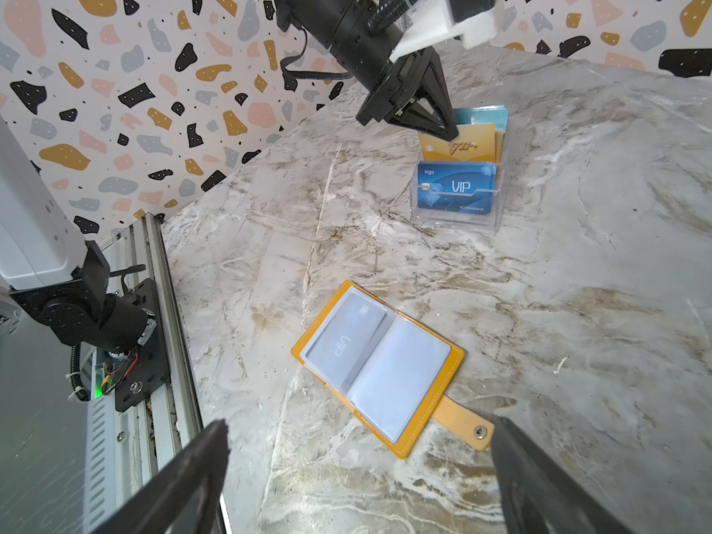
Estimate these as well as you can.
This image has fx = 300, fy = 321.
Input: Between the spot at pixel (606, 514) and the spot at pixel (576, 226), how much farther out is the latter (inches)?
Output: 10.0 inches.
Input: Is the spot at pixel (46, 260) out past 5 inches from the camera? Yes or no?
Output: Yes.
Input: What distance is the spot at pixel (353, 153) from the camera at (inches)?
Output: 20.5 inches.
Input: Is the separation between the spot at pixel (397, 164) and the camera under 38 inches? Yes or no?
Output: Yes.
